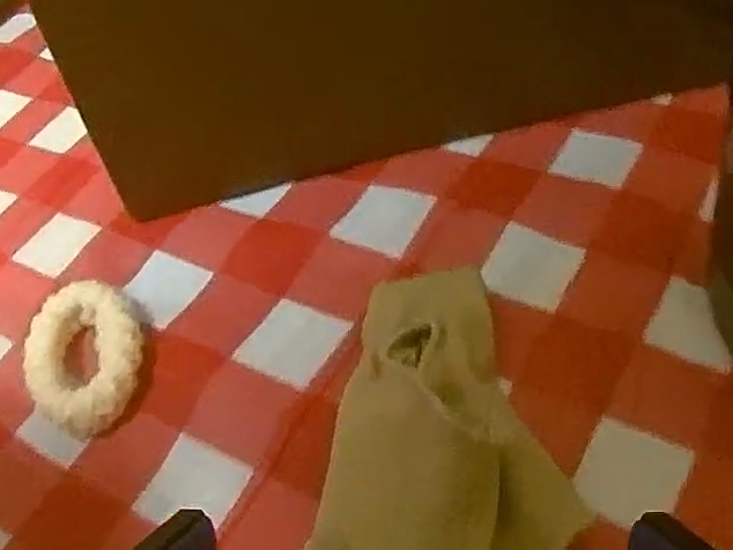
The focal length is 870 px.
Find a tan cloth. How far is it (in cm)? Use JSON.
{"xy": [445, 503], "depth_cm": 19.1}
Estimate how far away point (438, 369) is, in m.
0.216
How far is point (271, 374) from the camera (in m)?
0.249
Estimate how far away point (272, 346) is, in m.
0.256
